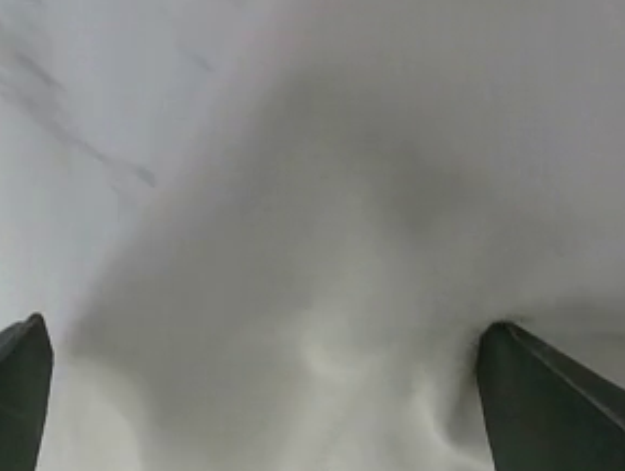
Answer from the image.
Question: Need depth of point (x=114, y=145) from the camera. Answer in centimetres. Reply in plain English.
Answer: Point (x=114, y=145) sits about 16.9 cm away.

Question: depth from camera for point (x=40, y=46)
Answer in centimetres. Reply in plain English.
Answer: The depth is 16.7 cm.

Question: Can you tell how far point (x=412, y=44) is from the camera? Answer in centimetres. Reply in plain English.
Answer: It's about 14.4 cm away.

